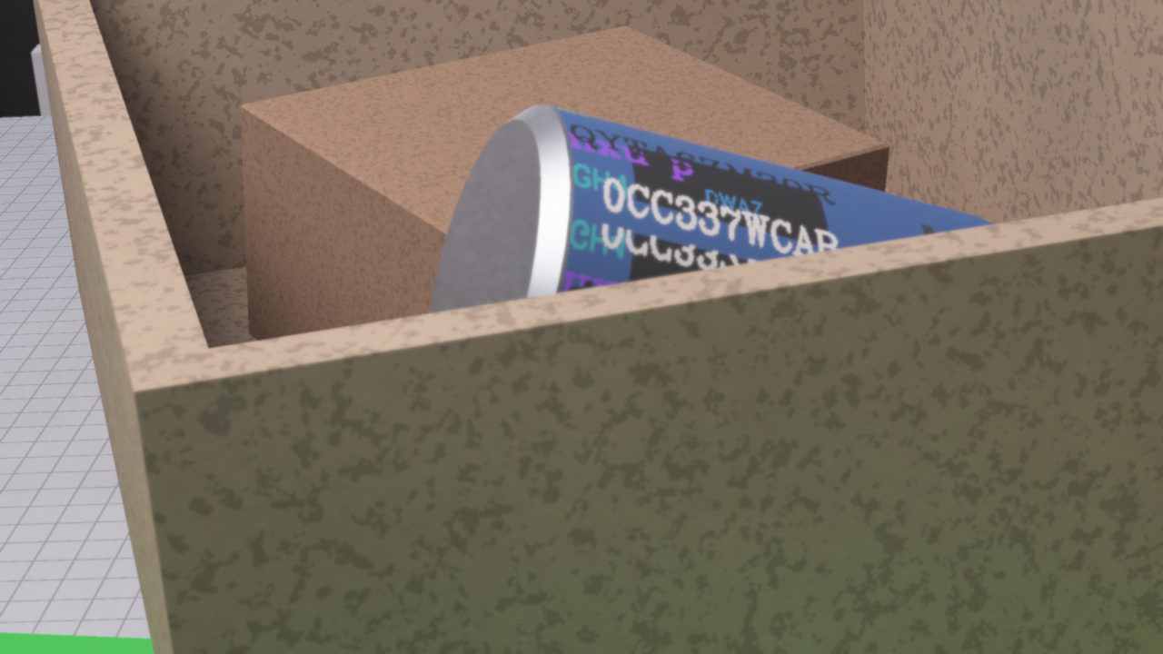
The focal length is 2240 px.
Tell me whether the point at <235, 251> is closer to the camera than the point at <89, 495>. Answer: Nope.
Find the depth of the point at <911, 625>. Reply in plain English. Answer: The distance from the camera to the point at <911, 625> is 426 millimeters.
depth check: the point at <230, 124> beyond the point at <810, 336>? Answer: Yep.
depth of the point at <303, 270>
Reply in plain English. Answer: The point at <303, 270> lies at roughly 575 millimeters from the camera.
Depth of the point at <991, 159> from the viewer? Reply in plain English. Answer: The distance between the lens and the point at <991, 159> is 716 millimeters.
